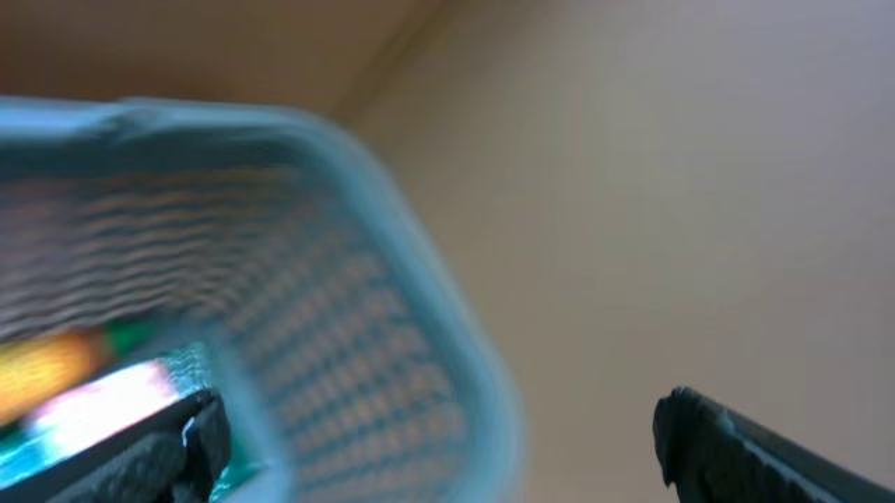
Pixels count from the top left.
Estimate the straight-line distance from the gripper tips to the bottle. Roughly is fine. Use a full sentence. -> Distance from the claw tips to the bottle is estimated at 363 millimetres.
